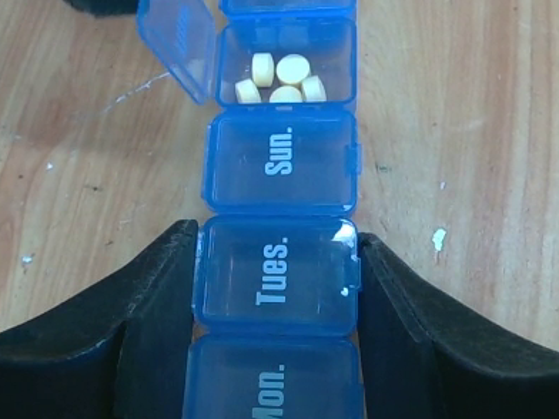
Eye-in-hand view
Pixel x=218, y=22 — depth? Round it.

18 centimetres

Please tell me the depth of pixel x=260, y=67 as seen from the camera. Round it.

16 centimetres

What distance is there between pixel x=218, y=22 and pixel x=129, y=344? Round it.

13 centimetres

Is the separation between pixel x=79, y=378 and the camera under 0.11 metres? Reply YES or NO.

YES

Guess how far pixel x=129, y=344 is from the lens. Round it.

8 centimetres

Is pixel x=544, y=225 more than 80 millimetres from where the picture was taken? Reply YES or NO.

YES

